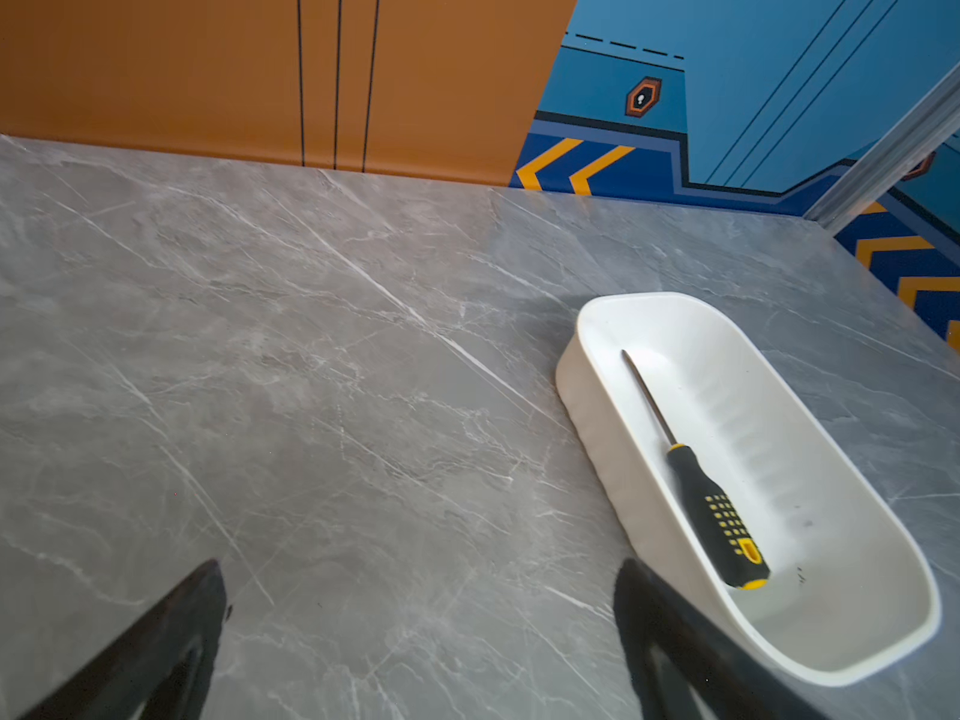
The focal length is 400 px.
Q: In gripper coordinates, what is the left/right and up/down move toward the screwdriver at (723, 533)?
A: right by 7.9 inches, down by 5.3 inches
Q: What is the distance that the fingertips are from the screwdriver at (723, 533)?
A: 10.8 inches
